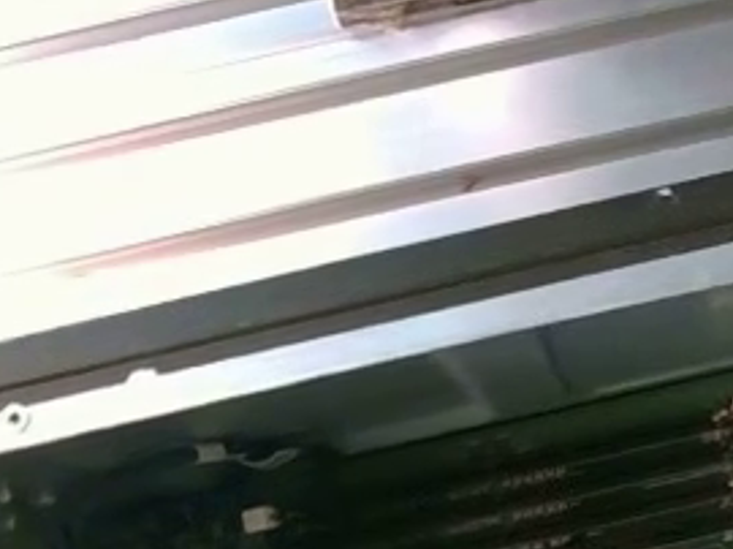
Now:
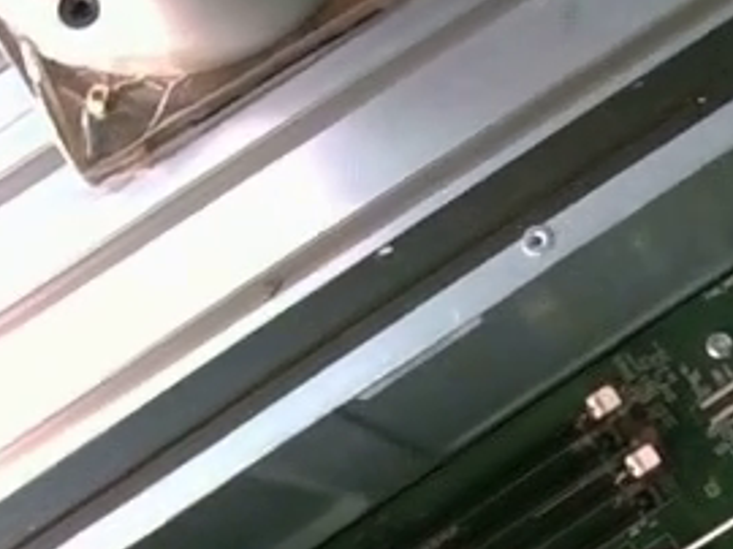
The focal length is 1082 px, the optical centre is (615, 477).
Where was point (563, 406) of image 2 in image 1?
[706, 395]
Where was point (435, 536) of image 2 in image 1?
[542, 471]
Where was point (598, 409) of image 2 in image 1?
out of view
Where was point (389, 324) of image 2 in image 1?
[642, 262]
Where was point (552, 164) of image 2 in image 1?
out of view
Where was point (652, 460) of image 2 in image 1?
out of view
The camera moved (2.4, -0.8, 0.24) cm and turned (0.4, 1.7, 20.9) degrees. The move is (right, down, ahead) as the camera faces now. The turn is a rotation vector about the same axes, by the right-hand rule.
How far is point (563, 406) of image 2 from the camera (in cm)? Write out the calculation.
Match in image 1: (706, 395)
Lens distortion: small
With the camera's turn undone = (706, 395) rotated by (-0.4, -1.7, -20.9) degrees = (641, 381)
Shift in x = 641 - 563 = 78 px
Pixels from centre = 641 - 615 = 26 px
Depth = (focal length · move right - pixels from centre · move ahead) / shift = (1082 · 2.4 - 26 · 0.24) / 78 = (2596.8 - 6.24) / 78 = 2590.56 / 78 = 33.2 cm
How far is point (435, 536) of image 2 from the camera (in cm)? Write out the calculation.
Match in image 1: (542, 471)
Lens distortion: small
With the camera's turn undone = (542, 471) rotated by (-0.4, -1.7, -20.9) degrees = (514, 511)
Shift in x = 514 - 435 = 79 px
Pixels from centre = 514 - 615 = -101 px
Depth = (focal length · move right - pixels from centre · move ahead) / shift = (1082 · 2.4 - (-101) · 0.24) / 79 = (2596.8 - (-24.24)) / 79 = 2621.04 / 79 = 33.2 cm
